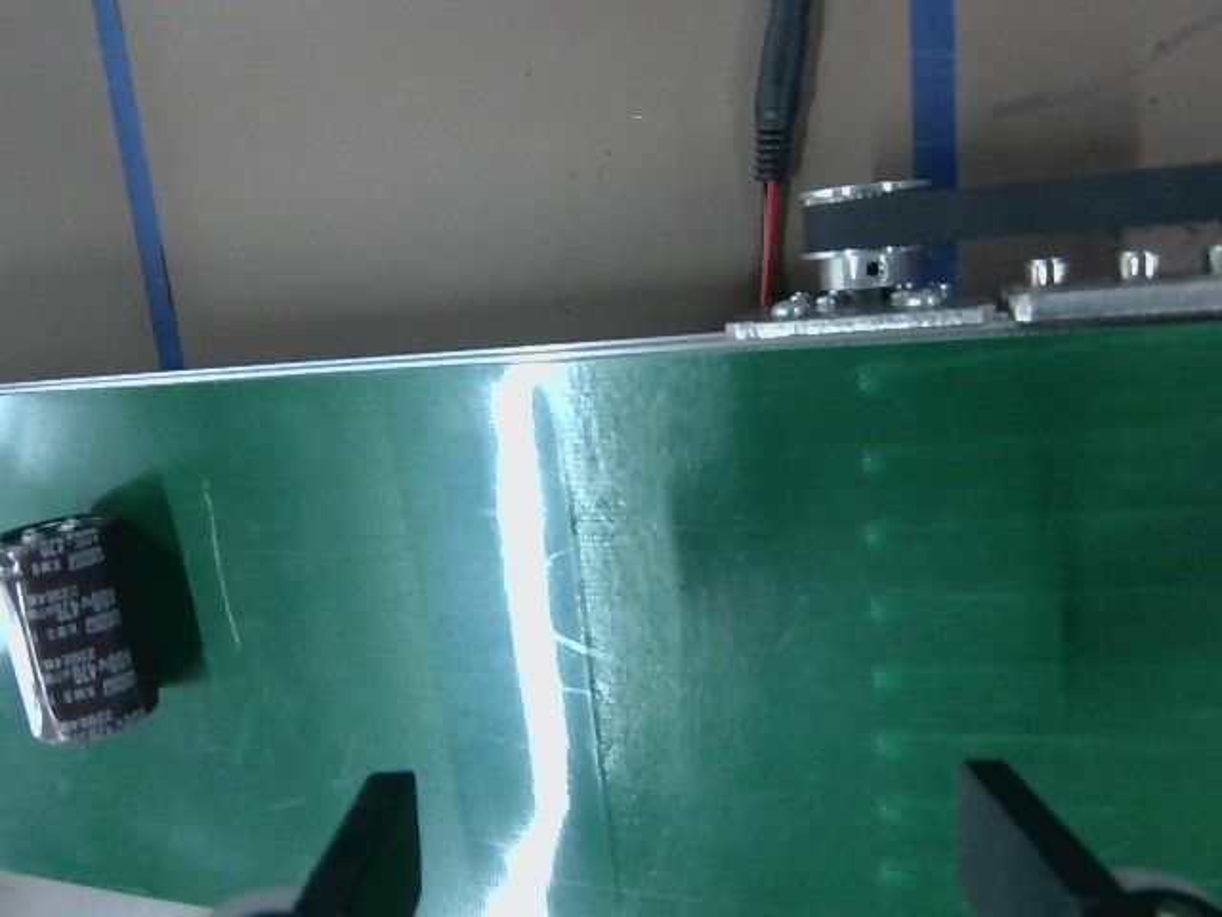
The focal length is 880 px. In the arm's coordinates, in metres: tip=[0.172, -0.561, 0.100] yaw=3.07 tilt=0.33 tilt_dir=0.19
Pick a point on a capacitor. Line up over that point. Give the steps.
Capacitor: pixel (79, 650)
Spot straight below the gripper: (720, 703)
Error right in the image ≈ -0.157 m
Error up in the image ≈ 0.004 m
Image right, in the arm's axes = (cos(yaw), sin(yaw)) = (cos(3.07), sin(3.07)) = (-0.997, 0.072)
Image up, in the arm's axes = (-sin(yaw), cos(yaw)) = (-0.072, -0.997)
Move = error right · image right + error up · image up = -0.157 · (-0.997, 0.072) + 0.004 · (-0.072, -0.997) = (0.156, -0.015) m
Target = tip + move = (0.172, -0.561) + (0.156, -0.015) = (0.328, -0.576) m
Distance to move = √(0.156² + (-0.015)²) = 0.157 m
Already lined up (within 0.02 m)? 0.157 ≥ 0.02, so no
